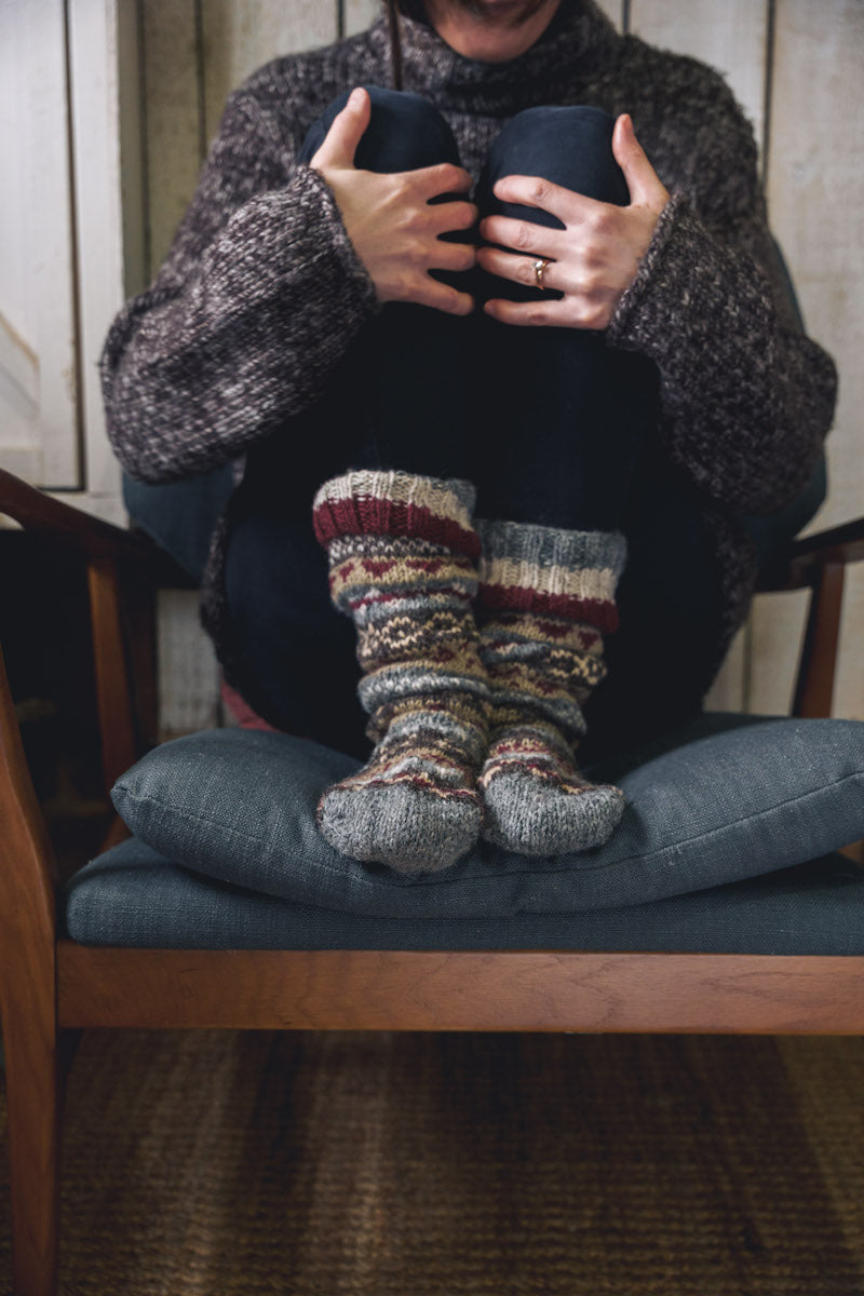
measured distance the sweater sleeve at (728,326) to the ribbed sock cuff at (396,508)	26 centimetres
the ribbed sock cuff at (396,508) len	10 centimetres
